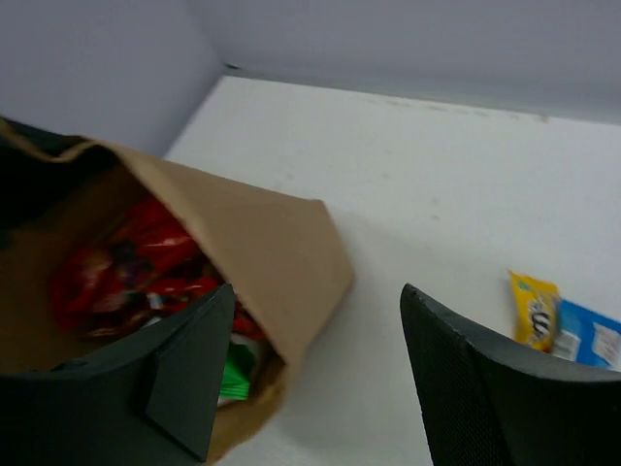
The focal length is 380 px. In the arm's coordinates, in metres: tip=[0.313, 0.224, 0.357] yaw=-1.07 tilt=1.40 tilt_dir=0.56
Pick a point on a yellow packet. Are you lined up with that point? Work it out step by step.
Yellow packet: pixel (538, 298)
Spot straight below the gripper: (417, 394)
Error right in the picture ≈ 0.140 m
Error up in the picture ≈ 0.085 m
Picture right, in the arm's axes = (cos(yaw), sin(yaw)) = (cos(-1.07), sin(-1.07)) = (0.480, -0.877)
Picture up, in the arm's axes = (-sin(yaw), cos(yaw)) = (0.877, 0.480)
Move = error right * picture right + error up * picture up = 0.140 * (0.480, -0.877) + 0.085 * (0.877, 0.480) = (0.142, -0.082) m
New position = tip + move = (0.313, 0.224) + (0.142, -0.082) = (0.455, 0.142) m
Length of the move = sqrt(0.142^2 + (-0.082)^2) = 0.164 m
Lined up (within 0.02 m)? 0.164 >= 0.02, so no
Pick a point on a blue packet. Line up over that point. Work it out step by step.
Blue packet: pixel (587, 339)
Spot straight below the gripper: (417, 394)
Error right in the picture ≈ 0.175 m
Error up in the picture ≈ 0.041 m
Picture right, in the arm's axes = (cos(yaw), sin(yaw)) = (cos(-1.07), sin(-1.07)) = (0.480, -0.877)
Picture up, in the arm's axes = (-sin(yaw), cos(yaw)) = (0.877, 0.480)
Move = error right * picture right + error up * picture up = 0.175 * (0.480, -0.877) + 0.041 * (0.877, 0.480) = (0.120, -0.134) m
New position = tip + move = (0.313, 0.224) + (0.120, -0.134) = (0.433, 0.090) m
Length of the move = sqrt(0.120^2 + (-0.134)^2) = 0.180 m
Lined up to begin with (within 0.02 m)? 0.180 >= 0.02, so no
